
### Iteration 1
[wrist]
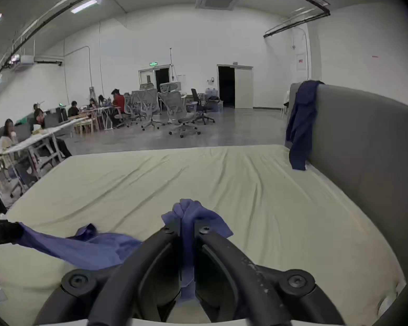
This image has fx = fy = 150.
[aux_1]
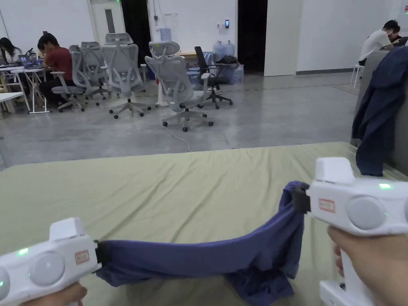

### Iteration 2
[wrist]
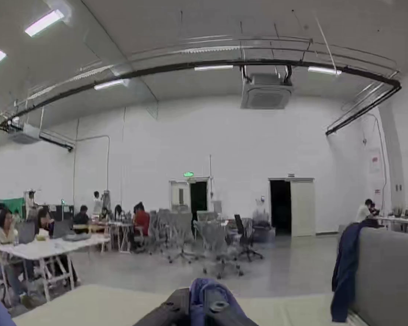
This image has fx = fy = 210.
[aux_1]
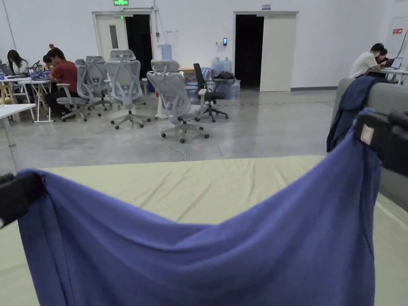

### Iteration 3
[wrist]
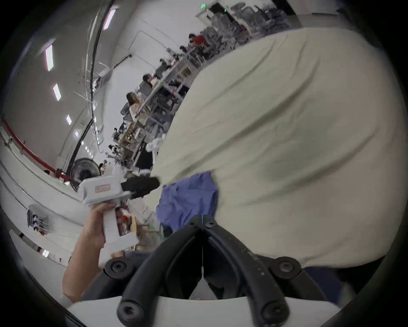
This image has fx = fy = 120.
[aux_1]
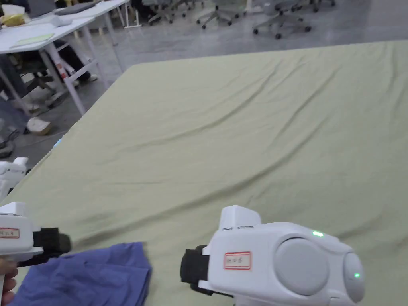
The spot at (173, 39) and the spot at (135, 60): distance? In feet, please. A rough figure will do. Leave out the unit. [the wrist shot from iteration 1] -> 6
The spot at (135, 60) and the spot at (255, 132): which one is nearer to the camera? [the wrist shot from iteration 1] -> spot at (255, 132)
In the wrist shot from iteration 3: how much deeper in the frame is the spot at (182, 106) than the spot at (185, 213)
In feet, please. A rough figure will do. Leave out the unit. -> 2
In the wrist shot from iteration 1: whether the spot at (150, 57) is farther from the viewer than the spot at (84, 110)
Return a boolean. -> true
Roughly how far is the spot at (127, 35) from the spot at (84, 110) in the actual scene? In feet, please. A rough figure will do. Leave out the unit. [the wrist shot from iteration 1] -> 13
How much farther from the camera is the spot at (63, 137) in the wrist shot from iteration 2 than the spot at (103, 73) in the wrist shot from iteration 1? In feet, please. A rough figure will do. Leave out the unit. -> 11
